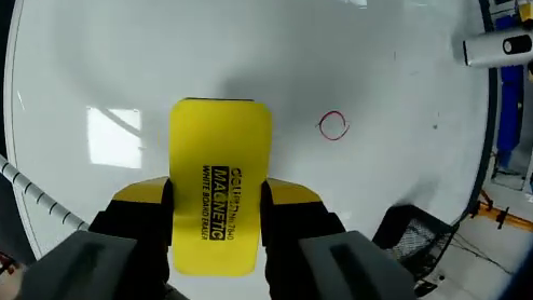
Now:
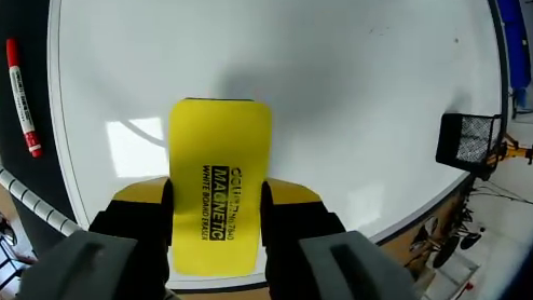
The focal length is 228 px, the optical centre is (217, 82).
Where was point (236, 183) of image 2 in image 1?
moved
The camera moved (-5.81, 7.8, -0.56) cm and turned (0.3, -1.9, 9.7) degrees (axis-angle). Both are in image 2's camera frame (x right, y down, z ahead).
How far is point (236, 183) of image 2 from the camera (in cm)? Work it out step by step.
In image 1: it moved, so can't triangulate
Estimated depth ≈ 10.6 cm
